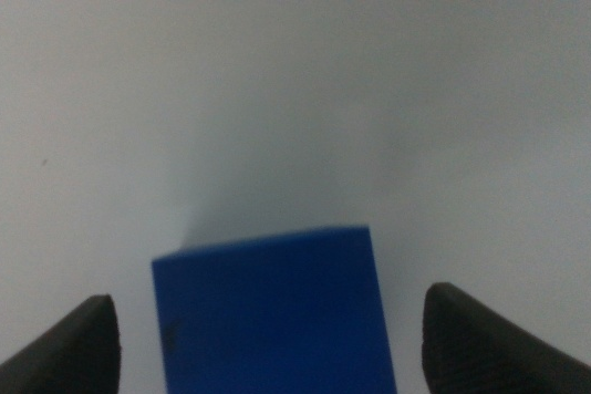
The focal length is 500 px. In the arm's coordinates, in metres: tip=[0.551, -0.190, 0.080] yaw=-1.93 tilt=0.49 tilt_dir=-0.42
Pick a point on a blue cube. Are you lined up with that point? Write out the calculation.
Blue cube: pixel (276, 312)
Where the gripper would land: (279, 320)
Gap right in the picture ~ -0.001 m
Gap up in the picture ~ 0.003 m
Picture right, in the arm's axes = (cos(yaw), sin(yaw)) = (cos(-1.93), sin(-1.93)) = (-0.352, -0.936)
Picture up, in the arm's axes = (-sin(yaw), cos(yaw)) = (0.936, -0.352)
Move = gap right * picture right + gap up * picture up = -0.001 * (-0.352, -0.936) + 0.003 * (0.936, -0.352) = (0.003, 0.000) m
Target = tip + move = (0.551, -0.190) + (0.003, 0.000) = (0.554, -0.190) m
Length of the move = sqrt(0.003**2 + 0.000**2) = 0.003 m
Lined up (within 0.02 m)? 0.003 < 0.02, so yes
